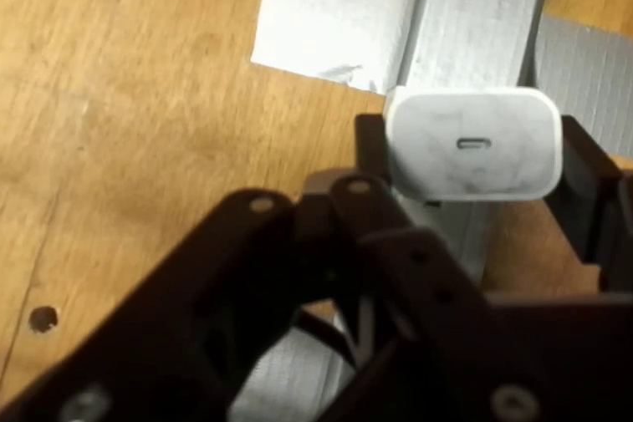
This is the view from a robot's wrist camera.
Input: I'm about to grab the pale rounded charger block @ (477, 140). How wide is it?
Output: Around 2.7 centimetres, I'd say.
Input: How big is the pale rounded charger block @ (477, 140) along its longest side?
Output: It measures roughly 4.2 centimetres.
